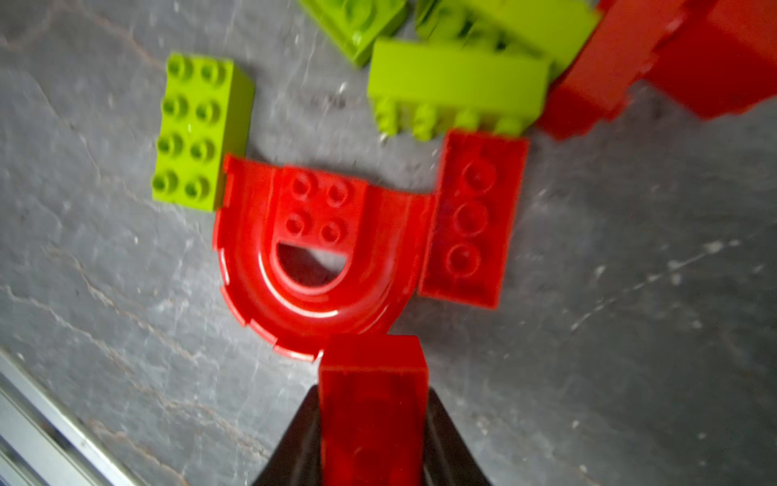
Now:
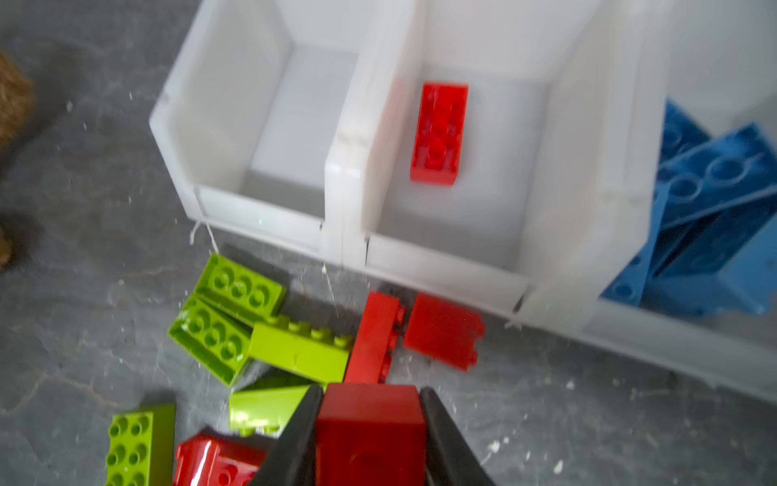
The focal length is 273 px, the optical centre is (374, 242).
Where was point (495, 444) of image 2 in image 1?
[717, 243]
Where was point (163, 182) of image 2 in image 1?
out of view
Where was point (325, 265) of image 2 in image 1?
out of view
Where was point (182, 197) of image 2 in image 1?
out of view
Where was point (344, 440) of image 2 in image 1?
moved
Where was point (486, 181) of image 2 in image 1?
out of view
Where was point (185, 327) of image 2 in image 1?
out of view
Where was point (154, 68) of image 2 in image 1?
out of view
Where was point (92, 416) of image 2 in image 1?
[132, 76]
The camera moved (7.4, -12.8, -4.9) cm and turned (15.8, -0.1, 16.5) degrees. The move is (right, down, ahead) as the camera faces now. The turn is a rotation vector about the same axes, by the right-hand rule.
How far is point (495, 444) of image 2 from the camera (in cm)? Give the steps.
In image 1: (717, 243)
Lens distortion: small, but non-square pixels can throw off triangulation
Estimated depth ≈ 17.1 cm
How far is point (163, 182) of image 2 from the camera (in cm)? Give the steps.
In image 1: out of view, so can't triangulate
Estimated depth ≈ 24.4 cm
